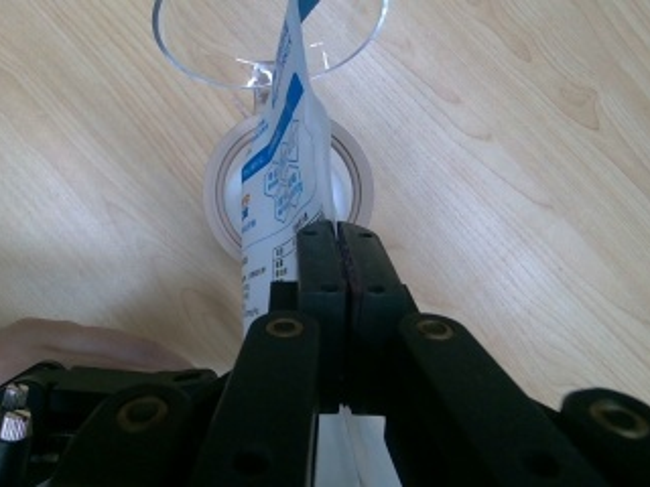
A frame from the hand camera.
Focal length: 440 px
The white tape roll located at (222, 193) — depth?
201 millimeters
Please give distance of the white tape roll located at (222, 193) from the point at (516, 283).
216 millimeters
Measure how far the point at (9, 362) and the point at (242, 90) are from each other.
206 millimeters
